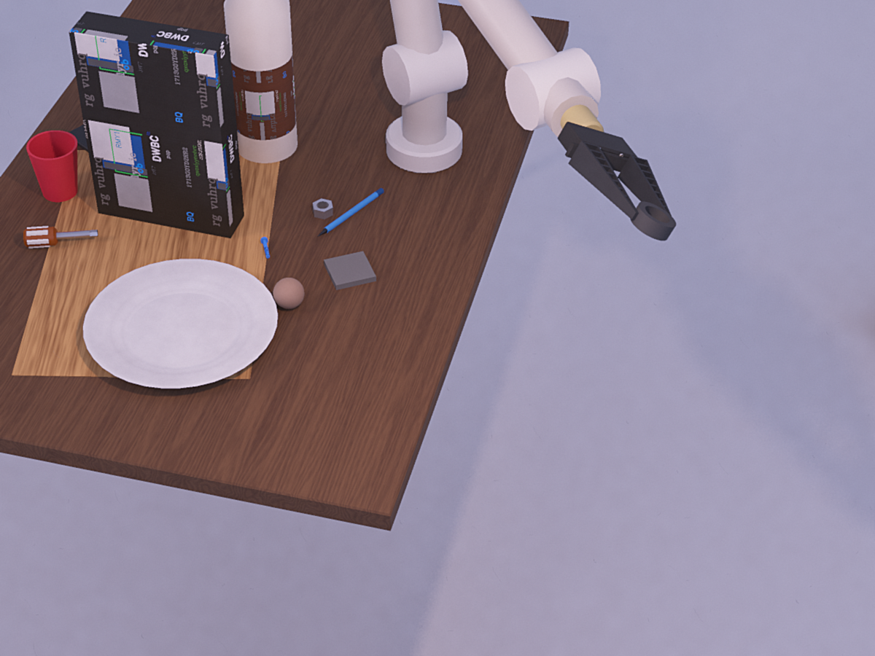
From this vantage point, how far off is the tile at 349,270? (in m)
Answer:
2.15
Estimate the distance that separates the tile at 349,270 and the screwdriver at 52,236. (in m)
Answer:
0.40
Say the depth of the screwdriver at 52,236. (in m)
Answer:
2.17
